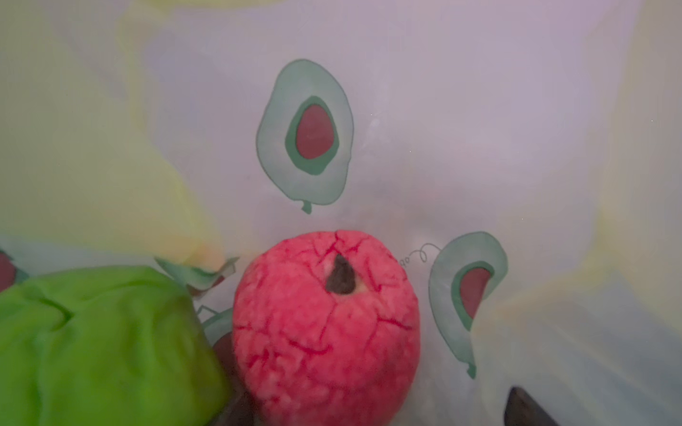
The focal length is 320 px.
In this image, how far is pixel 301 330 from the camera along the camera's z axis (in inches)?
3.67

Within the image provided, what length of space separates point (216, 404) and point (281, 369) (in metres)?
0.019

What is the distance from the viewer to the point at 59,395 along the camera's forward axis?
77 millimetres

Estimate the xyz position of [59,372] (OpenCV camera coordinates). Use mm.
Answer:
(-63, 34, 79)

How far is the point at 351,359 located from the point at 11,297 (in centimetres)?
9.1

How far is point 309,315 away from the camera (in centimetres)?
9.5

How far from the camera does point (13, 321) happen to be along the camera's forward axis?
0.088 meters

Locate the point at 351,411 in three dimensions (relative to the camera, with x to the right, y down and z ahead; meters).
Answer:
(0.003, 0.052, 0.089)

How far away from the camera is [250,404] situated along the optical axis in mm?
93

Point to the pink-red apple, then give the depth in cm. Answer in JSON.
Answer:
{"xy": [327, 337], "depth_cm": 9.2}

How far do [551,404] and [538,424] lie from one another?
0.227 feet

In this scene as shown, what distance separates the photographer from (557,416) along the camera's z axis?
0.387 ft

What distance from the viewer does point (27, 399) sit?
0.252ft

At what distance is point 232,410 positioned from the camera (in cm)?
8.5

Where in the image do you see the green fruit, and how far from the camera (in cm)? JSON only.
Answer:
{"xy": [63, 381], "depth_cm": 7.8}
